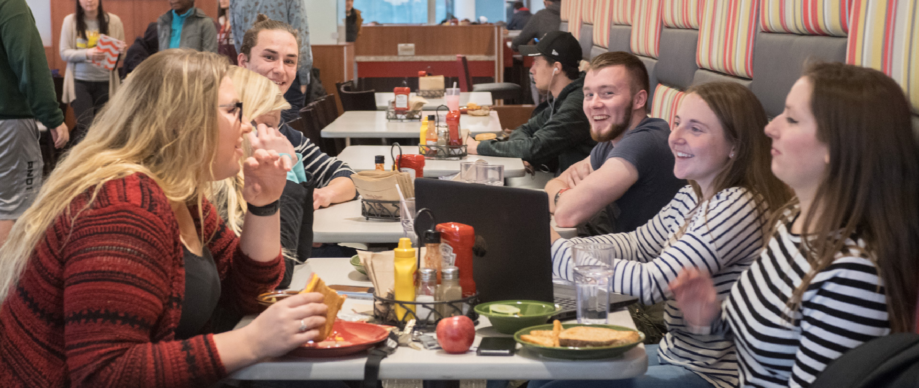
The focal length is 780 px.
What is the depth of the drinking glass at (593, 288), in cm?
161.6
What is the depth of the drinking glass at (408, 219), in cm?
210.4
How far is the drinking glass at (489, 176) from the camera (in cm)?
281.4
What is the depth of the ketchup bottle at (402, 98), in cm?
493.4
